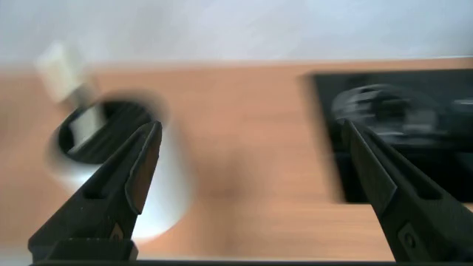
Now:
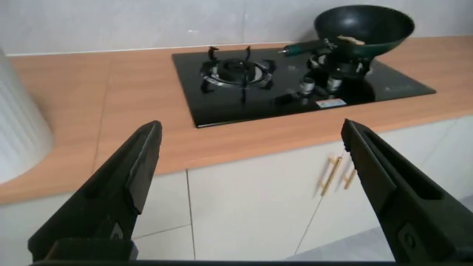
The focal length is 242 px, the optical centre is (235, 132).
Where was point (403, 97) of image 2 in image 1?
out of view
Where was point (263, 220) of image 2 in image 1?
out of view
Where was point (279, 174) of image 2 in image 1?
out of view
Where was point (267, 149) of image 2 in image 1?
hidden
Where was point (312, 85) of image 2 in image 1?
out of view
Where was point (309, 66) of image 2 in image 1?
out of view
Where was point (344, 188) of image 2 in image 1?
out of view
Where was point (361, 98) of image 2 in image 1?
out of view
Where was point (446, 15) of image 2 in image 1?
out of view
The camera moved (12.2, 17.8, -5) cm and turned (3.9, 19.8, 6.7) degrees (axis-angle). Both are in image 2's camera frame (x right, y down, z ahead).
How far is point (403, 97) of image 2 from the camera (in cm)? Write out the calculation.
Same point in image 1: out of view, so can't triangulate
Depth ≈ 68.6 cm
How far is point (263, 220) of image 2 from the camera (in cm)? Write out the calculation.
Same point in image 1: out of view, so can't triangulate
Depth ≈ 71.4 cm
